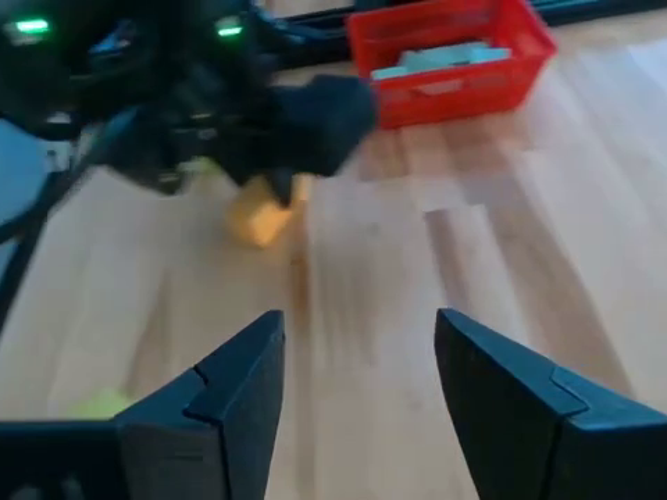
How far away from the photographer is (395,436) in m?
0.25

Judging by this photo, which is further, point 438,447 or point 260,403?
point 438,447

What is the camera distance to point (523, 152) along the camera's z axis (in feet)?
1.20

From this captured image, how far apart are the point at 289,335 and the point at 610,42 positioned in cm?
41.6

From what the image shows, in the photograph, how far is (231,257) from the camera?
33.7 centimetres

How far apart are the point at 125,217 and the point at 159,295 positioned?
0.09m

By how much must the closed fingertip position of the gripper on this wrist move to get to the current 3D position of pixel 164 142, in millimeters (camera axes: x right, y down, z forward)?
(-89, -70, 104)

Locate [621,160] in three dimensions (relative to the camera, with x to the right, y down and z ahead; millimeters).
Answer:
(220, -68, 347)

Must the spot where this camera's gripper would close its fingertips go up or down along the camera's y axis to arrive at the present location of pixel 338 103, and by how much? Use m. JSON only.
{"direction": "up", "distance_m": 0.094}

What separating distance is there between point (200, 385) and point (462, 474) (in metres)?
0.21

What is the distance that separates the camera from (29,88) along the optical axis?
0.550ft

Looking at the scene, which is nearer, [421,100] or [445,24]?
[421,100]

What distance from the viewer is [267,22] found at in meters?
0.44

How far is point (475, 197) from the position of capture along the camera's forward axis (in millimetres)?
342

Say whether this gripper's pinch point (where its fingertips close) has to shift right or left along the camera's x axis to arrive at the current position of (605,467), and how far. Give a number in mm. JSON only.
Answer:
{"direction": "right", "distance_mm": 23}

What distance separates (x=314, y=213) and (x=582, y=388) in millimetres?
294

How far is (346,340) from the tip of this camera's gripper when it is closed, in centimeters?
18.0

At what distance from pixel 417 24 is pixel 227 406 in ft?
1.47

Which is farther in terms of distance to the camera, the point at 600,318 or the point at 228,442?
the point at 600,318

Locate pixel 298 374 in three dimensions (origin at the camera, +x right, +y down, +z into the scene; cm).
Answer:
(-2.2, 7.6, 27.6)

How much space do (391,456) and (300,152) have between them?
6.63 inches

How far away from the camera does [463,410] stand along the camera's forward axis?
0.294ft

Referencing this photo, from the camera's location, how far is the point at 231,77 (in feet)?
0.78

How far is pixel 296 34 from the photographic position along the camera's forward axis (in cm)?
46.1

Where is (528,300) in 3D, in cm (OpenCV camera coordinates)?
(12.3, 3.2, 28.7)

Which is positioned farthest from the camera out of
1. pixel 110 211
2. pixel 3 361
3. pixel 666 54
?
pixel 666 54

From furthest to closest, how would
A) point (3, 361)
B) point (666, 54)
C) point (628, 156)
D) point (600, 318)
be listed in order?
point (666, 54) → point (628, 156) → point (3, 361) → point (600, 318)
